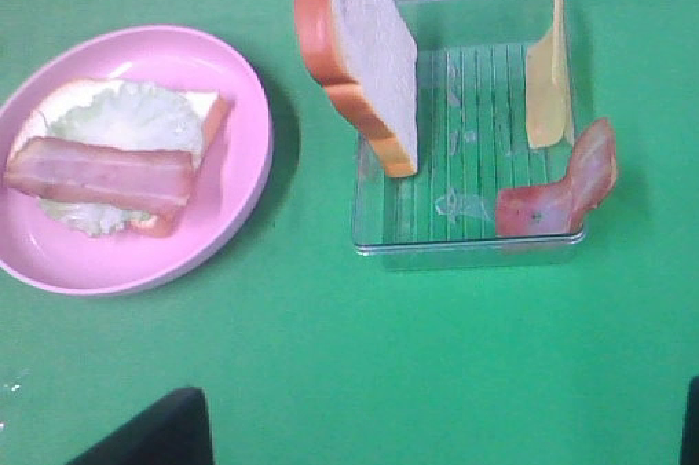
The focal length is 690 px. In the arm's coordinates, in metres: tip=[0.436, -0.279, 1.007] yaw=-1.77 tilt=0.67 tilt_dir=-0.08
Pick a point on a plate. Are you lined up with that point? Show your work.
Plate: at (57, 259)
Spot straight below the gripper: (472, 453)
Gap right in the picture ≈ -0.269 m
Gap up in the picture ≈ 0.123 m
Picture right, in the arm's axes = (cos(yaw), sin(yaw)) = (cos(-1.77), sin(-1.77)) = (-0.198, -0.980)
Picture up, in the arm's axes = (-sin(yaw), cos(yaw)) = (0.980, -0.198)
Move = gap right * picture right + gap up * picture up = -0.269 * (-0.198, -0.980) + 0.123 * (0.980, -0.198) = (0.174, 0.239) m
New position = tip + move = (0.436, -0.279) + (0.174, 0.239) = (0.610, -0.040) m
Distance to move = sqrt(0.174^2 + 0.239^2) = 0.296 m
Lined up (within 0.02 m)? 0.296 >= 0.02, so no
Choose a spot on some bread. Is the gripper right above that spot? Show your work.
Bread: at (355, 41)
Spot straight below the gripper: (472, 453)
Gap right in the picture ≈ -0.060 m
Gap up in the picture ≈ 0.214 m
Picture right, in the arm's axes = (cos(yaw), sin(yaw)) = (cos(-1.77), sin(-1.77)) = (-0.198, -0.980)
Picture up, in the arm's axes = (-sin(yaw), cos(yaw)) = (0.980, -0.198)
Move = gap right * picture right + gap up * picture up = -0.060 * (-0.198, -0.980) + 0.214 * (0.980, -0.198) = (0.222, 0.016) m
New position = tip + move = (0.436, -0.279) + (0.222, 0.016) = (0.658, -0.263) m
Distance to move = sqrt(0.222^2 + 0.016^2) = 0.223 m
Lined up (within 0.02 m)? 0.223 >= 0.02, so no
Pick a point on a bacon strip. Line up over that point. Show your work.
Bacon strip: at (57, 169)
Spot straight below the gripper: (472, 453)
Gap right in the picture ≈ -0.270 m
Gap up in the picture ≈ 0.180 m
Picture right, in the arm's axes = (cos(yaw), sin(yaw)) = (cos(-1.77), sin(-1.77)) = (-0.198, -0.980)
Picture up, in the arm's axes = (-sin(yaw), cos(yaw)) = (0.980, -0.198)
Move = gap right * picture right + gap up * picture up = -0.270 * (-0.198, -0.980) + 0.180 * (0.980, -0.198) = (0.230, 0.229) m
New position = tip + move = (0.436, -0.279) + (0.230, 0.229) = (0.666, -0.050) m
Distance to move = sqrt(0.230^2 + 0.229^2) = 0.325 m
Lined up already (within 0.02 m)? 0.325 >= 0.02, so no
